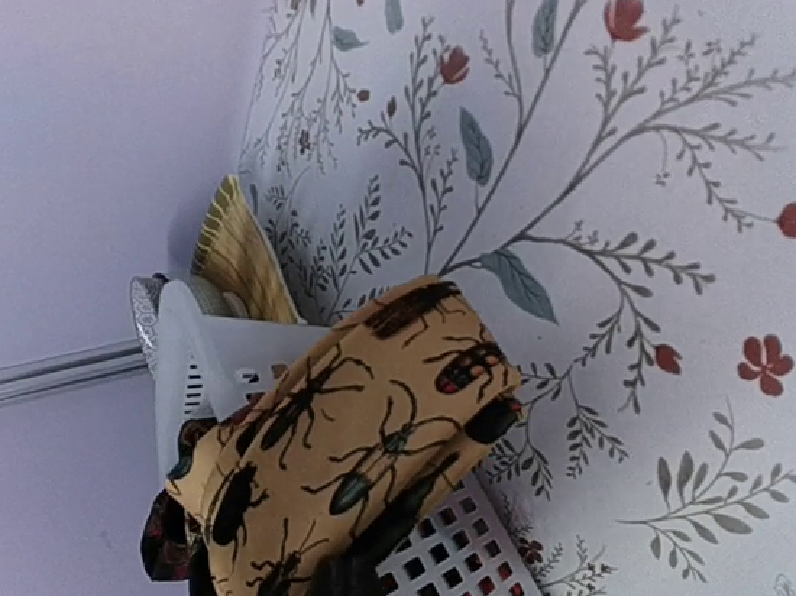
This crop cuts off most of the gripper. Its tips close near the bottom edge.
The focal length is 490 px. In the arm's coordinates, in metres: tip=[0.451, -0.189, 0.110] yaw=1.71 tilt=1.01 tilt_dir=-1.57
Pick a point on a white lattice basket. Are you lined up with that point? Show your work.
White lattice basket: at (479, 595)
Where the gripper would land if lowered straight down: (612, 426)
Offset right in the image ≈ -0.012 m
Offset up in the image ≈ -0.063 m
Image right, in the arm's axes = (cos(yaw), sin(yaw)) = (cos(1.71), sin(1.71)) = (-0.139, 0.990)
Image up, in the arm's axes = (-sin(yaw), cos(yaw)) = (-0.990, -0.139)
Move = offset right · image right + offset up · image up = -0.012 · (-0.139, 0.990) + (-0.063) · (-0.990, -0.139) = (0.064, -0.003) m
Goal = tip + move = (0.451, -0.189) + (0.064, -0.003) = (0.515, -0.192) m
Distance to move = √(0.064² + (-0.003)²) = 0.064 m
Lined up (within 0.02 m)? 0.064 ≥ 0.02, so no
